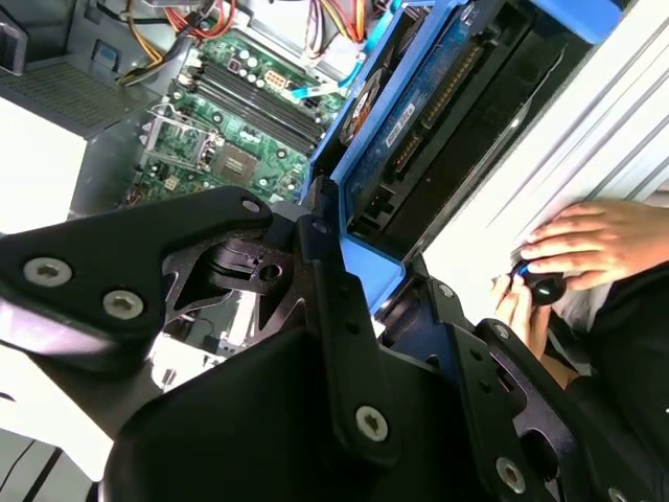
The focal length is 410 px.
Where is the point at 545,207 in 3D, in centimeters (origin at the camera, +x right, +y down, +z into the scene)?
(25.2, -4.9, 48.9)

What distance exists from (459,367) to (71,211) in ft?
1.143

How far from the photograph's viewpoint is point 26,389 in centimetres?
6.6

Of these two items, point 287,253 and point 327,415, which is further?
point 287,253

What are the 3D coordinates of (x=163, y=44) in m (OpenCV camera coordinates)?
(-0.165, -0.199, 0.398)

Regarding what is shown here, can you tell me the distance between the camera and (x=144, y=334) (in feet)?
0.213

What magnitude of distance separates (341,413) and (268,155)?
0.406 meters

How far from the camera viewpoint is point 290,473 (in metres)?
0.060

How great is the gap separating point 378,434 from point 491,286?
1.707 ft

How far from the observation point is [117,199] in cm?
44.3

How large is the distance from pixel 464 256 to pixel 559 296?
0.119m

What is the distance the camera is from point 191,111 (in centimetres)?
42.1

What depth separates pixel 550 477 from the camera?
92 millimetres

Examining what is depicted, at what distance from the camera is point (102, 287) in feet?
0.221

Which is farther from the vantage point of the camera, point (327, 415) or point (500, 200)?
point (500, 200)

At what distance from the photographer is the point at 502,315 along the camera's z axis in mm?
506

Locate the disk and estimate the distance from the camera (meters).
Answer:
(418, 137), 0.123 meters

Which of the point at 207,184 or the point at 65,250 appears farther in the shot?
the point at 207,184
